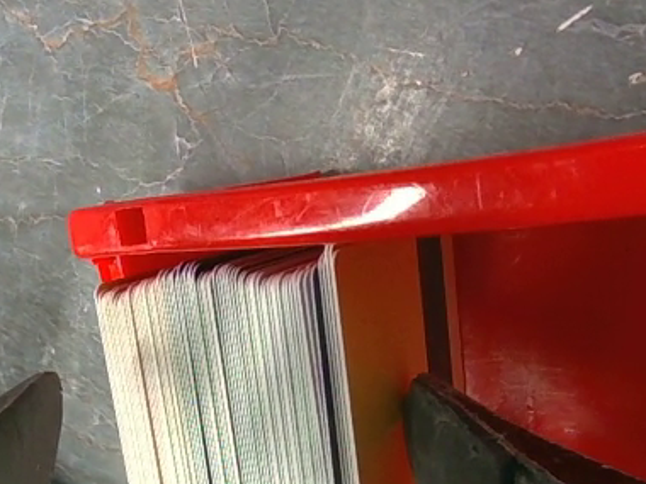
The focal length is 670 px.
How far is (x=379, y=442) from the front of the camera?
5.63 inches

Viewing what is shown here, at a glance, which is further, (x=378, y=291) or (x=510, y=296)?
(x=510, y=296)

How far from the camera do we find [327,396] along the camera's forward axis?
137 mm

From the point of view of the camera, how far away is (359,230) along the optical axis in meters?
0.107

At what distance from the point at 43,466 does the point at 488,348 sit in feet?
0.374

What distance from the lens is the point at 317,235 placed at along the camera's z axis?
110mm

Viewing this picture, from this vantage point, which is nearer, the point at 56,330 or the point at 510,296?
the point at 510,296

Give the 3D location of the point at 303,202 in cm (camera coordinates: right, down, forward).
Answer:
(-0.3, -0.6, 10.9)

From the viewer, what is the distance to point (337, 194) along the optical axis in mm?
107

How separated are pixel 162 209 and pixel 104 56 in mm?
119

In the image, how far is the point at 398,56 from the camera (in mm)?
180

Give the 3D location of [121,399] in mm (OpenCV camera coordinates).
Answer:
(-52, 40, 163)

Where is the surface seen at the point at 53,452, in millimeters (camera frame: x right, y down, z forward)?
(-57, 45, 133)

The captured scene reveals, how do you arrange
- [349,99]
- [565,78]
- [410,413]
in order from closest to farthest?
1. [410,413]
2. [565,78]
3. [349,99]

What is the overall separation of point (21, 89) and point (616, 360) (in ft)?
0.685

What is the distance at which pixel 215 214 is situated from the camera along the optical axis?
0.380 feet

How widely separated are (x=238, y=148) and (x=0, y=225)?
0.372 ft

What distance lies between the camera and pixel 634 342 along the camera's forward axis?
165mm

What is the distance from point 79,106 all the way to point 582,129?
6.15 inches

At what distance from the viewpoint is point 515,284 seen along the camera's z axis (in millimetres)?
174

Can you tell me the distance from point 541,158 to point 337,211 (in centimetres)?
3.0

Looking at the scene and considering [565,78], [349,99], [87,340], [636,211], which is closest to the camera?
[636,211]

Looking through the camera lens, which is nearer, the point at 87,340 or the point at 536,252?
the point at 536,252
